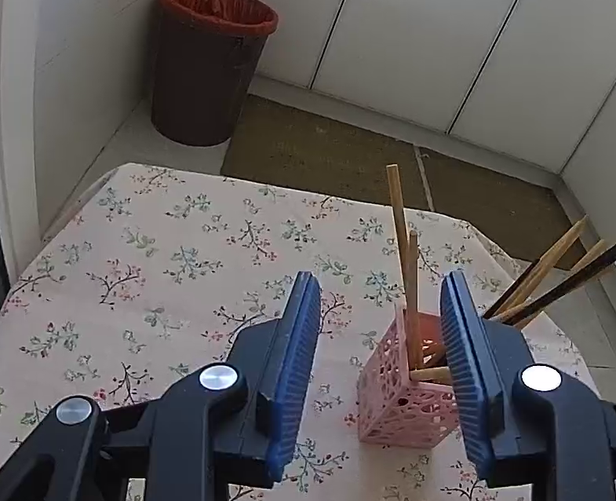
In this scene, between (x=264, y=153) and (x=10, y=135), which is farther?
(x=264, y=153)

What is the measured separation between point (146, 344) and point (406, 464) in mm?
239

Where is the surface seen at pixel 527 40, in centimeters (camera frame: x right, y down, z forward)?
(56.6, -53.8, 107.8)

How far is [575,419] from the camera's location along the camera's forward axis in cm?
7.0

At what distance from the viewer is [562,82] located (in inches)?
45.17

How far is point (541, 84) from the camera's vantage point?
1.158 metres

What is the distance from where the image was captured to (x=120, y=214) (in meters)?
0.485

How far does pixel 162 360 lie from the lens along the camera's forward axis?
1.277 ft

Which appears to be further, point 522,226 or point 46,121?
point 522,226

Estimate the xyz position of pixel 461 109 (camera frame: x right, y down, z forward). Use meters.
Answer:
(0.418, -0.383, 1.242)

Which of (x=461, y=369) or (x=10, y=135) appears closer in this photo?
(x=461, y=369)

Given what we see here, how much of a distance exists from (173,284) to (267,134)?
79.4cm

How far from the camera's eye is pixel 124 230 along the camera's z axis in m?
0.472

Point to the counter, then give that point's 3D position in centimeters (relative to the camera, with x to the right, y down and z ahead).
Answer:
(164, 283), at (-13.6, 3.4, 44.5)

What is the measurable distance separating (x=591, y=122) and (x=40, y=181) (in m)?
1.400

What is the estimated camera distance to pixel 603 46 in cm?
105.5

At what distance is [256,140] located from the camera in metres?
1.145

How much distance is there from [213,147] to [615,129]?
1069 mm
